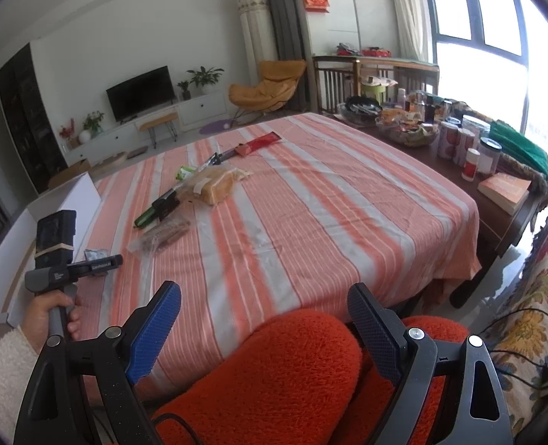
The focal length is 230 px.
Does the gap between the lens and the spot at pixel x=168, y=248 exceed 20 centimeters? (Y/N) Y
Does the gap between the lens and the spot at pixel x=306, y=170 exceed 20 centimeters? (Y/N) Y
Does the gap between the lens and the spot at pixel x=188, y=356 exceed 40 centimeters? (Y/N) N
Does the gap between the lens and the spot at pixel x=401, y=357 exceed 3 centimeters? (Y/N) Y
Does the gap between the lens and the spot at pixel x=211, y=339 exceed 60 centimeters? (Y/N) N
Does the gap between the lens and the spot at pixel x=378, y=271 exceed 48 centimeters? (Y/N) N
